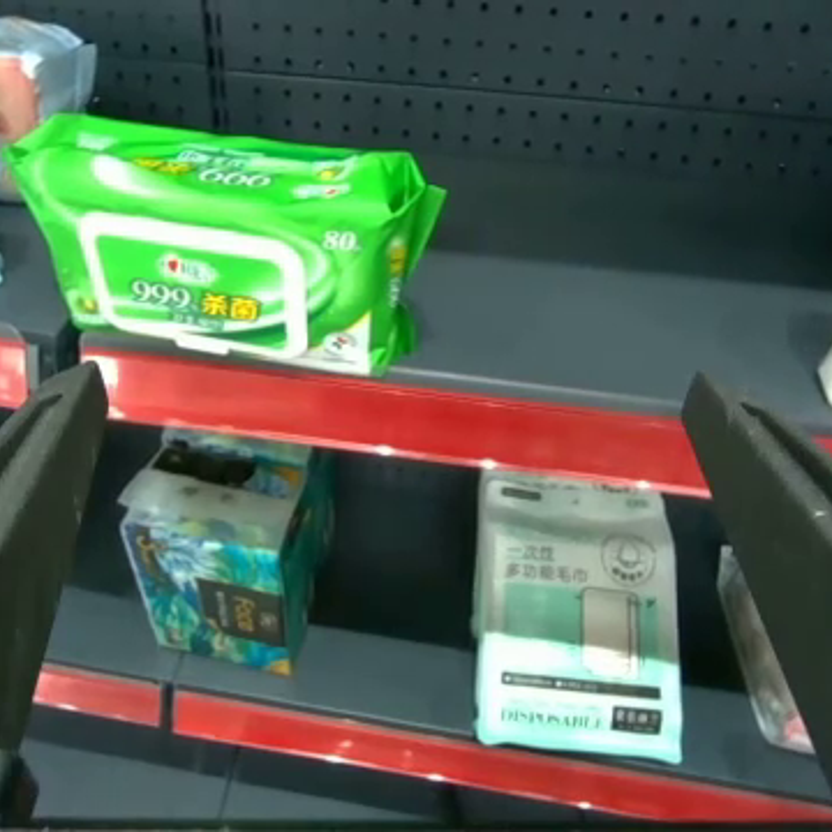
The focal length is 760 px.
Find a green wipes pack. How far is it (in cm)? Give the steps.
Location: (229, 232)
Opposite edges: (34, 223), (415, 268)
Size in the image = sqrt((415 - 34)^2 + (268 - 223)^2) = 384 px
Actual size: about 18.7 cm
Distance = focal length * actual size / size in the image = 760 * 18.7 / 384 = 37.0 cm
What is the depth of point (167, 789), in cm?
91.8
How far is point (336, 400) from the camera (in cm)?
41.9
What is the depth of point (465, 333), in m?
0.436
